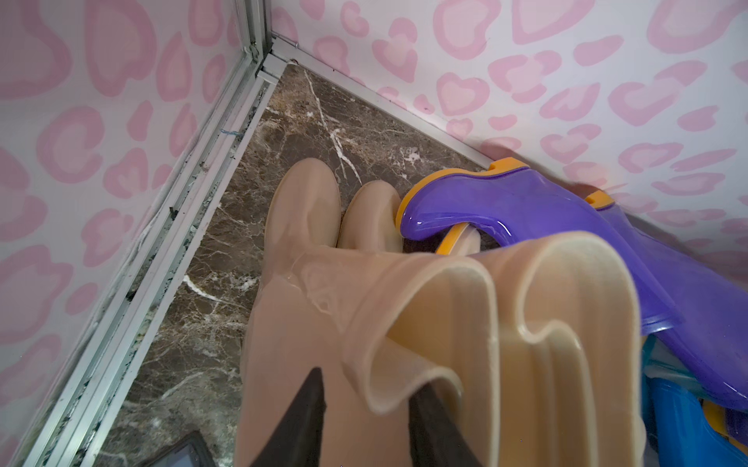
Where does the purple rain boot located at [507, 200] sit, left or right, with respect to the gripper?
right

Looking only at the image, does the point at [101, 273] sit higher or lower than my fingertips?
higher

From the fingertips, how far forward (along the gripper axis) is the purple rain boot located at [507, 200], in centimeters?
about 24.4 cm

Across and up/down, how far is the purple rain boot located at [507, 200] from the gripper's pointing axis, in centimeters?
right 17.7 cm / down 2.4 cm

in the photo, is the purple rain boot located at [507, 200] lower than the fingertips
no

